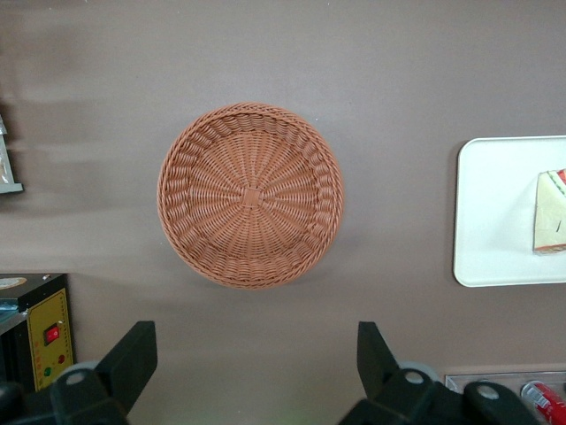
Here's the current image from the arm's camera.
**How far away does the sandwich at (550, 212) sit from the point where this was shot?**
around 59.8 centimetres

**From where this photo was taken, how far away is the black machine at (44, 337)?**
around 54.5 centimetres

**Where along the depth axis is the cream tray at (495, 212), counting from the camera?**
around 60.4 centimetres

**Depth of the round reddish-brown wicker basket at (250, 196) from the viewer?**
around 58.1 centimetres

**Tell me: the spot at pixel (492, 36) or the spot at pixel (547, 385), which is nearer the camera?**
the spot at pixel (492, 36)

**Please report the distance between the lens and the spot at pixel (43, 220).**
around 59.0 centimetres

